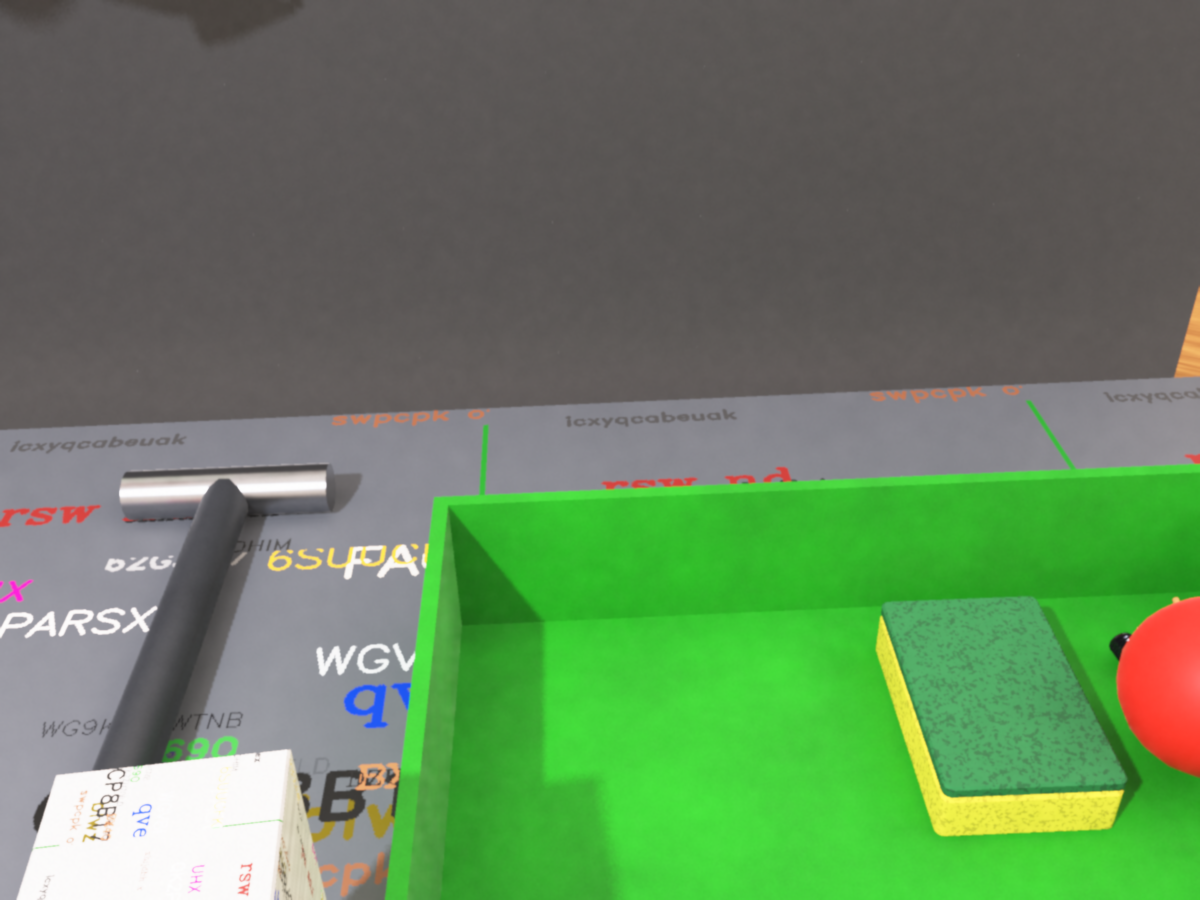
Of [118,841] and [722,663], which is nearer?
[118,841]

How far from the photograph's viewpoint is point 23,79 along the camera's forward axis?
707mm

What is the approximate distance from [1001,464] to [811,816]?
28.8 cm

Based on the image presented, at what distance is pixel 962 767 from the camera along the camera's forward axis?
0.466 metres

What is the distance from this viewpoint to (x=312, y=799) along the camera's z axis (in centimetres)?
50.0

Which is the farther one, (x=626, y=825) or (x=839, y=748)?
(x=839, y=748)

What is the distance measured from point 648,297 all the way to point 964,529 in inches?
12.23

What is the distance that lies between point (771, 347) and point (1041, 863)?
436 millimetres

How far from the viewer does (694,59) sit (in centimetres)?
71.9

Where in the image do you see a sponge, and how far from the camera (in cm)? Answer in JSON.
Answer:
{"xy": [996, 718], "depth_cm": 48.6}

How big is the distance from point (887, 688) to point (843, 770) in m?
0.054

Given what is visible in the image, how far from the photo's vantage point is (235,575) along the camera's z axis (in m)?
0.623

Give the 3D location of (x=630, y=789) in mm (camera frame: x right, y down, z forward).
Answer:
(13, 140, 497)

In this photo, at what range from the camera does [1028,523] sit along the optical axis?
563mm

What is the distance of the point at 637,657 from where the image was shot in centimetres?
56.2

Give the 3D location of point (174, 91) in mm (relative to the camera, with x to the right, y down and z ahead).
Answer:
(-252, -212, 715)

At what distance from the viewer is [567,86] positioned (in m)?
0.724

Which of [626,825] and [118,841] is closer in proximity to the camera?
[118,841]
